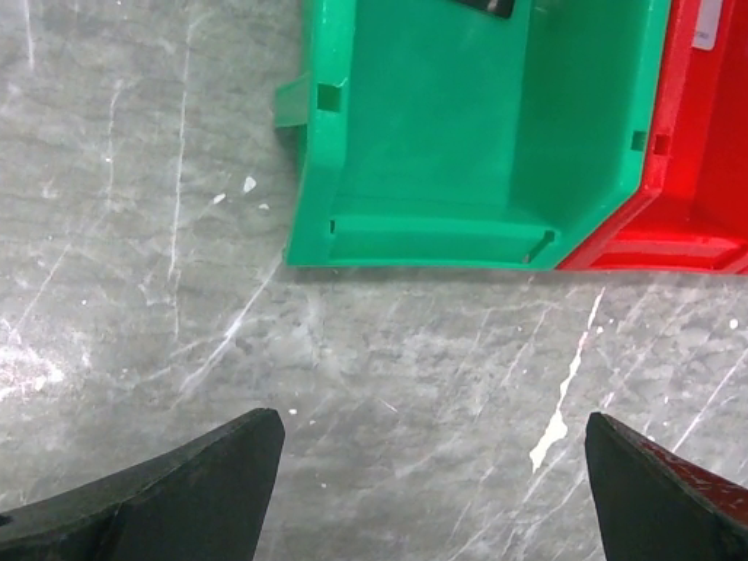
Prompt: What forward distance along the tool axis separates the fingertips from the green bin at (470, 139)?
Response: Approximately 159 mm.

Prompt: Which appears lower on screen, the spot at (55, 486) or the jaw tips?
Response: The spot at (55, 486).

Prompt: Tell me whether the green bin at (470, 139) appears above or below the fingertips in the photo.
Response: Above.

